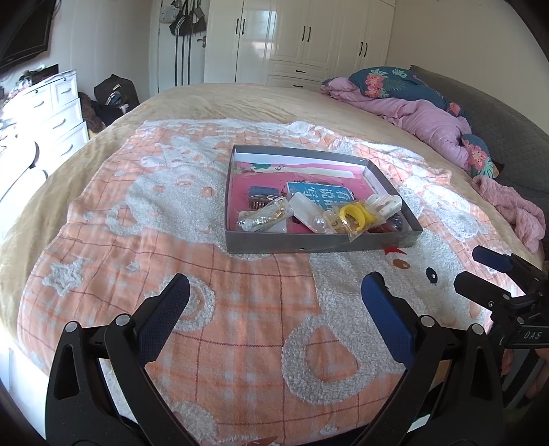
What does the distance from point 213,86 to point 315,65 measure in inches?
64.61

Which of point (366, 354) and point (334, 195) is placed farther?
point (334, 195)

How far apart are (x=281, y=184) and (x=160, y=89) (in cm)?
342.1

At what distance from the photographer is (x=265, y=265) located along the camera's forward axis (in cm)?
24.2

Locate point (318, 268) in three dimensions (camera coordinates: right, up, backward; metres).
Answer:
(0.053, -0.060, -0.250)

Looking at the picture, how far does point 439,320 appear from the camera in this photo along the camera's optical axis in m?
0.189

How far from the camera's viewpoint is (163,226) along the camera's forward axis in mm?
254

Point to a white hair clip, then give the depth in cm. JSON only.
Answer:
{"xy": [384, 203], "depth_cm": 29.5}

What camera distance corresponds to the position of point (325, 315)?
20.4cm

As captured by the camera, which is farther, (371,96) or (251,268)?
(371,96)

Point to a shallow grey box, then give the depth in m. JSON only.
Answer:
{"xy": [319, 243], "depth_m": 0.257}

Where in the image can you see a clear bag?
[355, 215]

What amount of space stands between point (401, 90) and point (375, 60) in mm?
1794

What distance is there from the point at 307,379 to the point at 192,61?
3.502 meters

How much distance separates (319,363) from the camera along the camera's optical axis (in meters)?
0.163

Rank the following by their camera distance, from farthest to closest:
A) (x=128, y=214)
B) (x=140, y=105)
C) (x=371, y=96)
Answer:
(x=371, y=96), (x=140, y=105), (x=128, y=214)

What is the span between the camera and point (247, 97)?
963 mm

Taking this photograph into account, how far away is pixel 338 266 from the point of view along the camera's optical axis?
0.841 feet

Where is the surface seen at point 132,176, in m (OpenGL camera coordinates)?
(-0.272, 0.081, -0.334)

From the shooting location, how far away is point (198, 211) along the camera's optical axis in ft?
0.966
